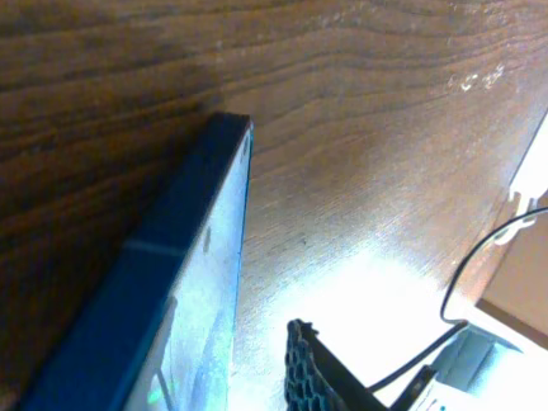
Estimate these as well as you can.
> Compute the depth of the point at (377, 22) in camera coordinates. Give it in inches. Answer in a sentence.
In camera coordinates, the point at (377, 22) has a depth of 4.5 inches.
> Give an estimate of the distance between the point at (377, 22) and the point at (94, 102). Give it in inches. Answer in a sentence.
distance from the point at (377, 22) to the point at (94, 102) is roughly 3.3 inches
> Between the point at (319, 297) and the point at (94, 102), which is further from where the shot was taken? Answer in a sentence.
Between the point at (94, 102) and the point at (319, 297), the one lying at greater depth is the point at (319, 297).
> Looking at this photo, what's the depth of the point at (466, 301), in inches? Answer in a sentence.
The depth of the point at (466, 301) is 25.9 inches.
> For the log: distance between the point at (145, 95) and the point at (319, 297), in inches? Answer in a sentence.
The vector from the point at (145, 95) to the point at (319, 297) has a length of 5.0 inches.
> Please determine whether the point at (245, 390) is closer to the camera than the point at (145, 95). Reply YES or NO.
NO.
